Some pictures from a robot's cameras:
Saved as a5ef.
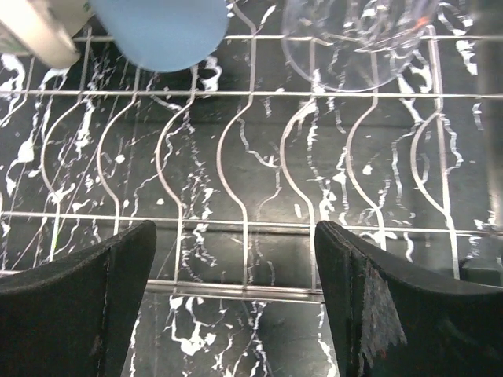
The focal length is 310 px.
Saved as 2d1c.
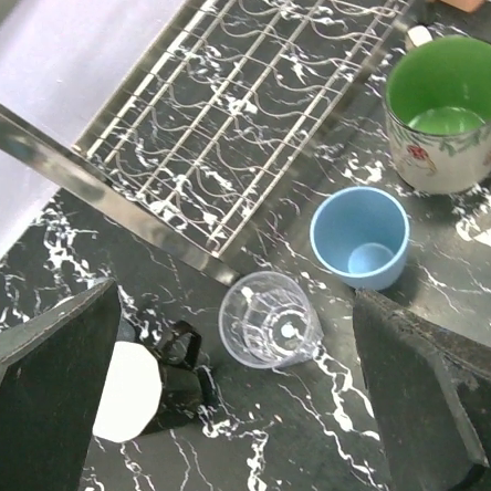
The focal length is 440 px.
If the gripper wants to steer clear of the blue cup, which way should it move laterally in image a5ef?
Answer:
Right
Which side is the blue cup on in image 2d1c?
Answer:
Right
